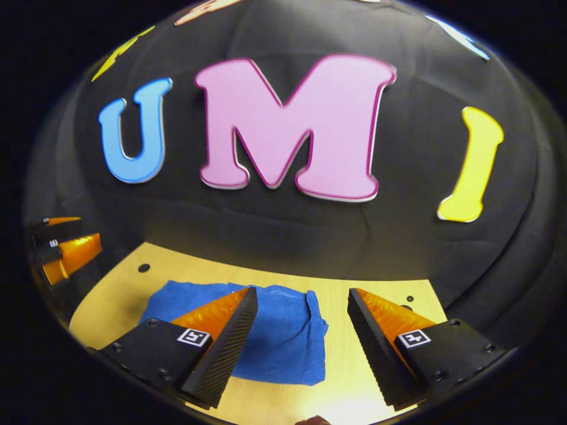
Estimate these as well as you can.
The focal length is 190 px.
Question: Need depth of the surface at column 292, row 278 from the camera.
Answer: 533 mm

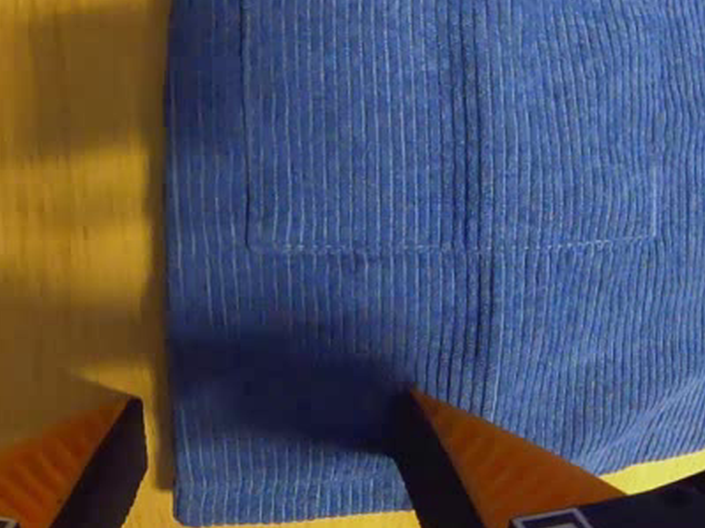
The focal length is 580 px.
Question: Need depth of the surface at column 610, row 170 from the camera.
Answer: 135 mm

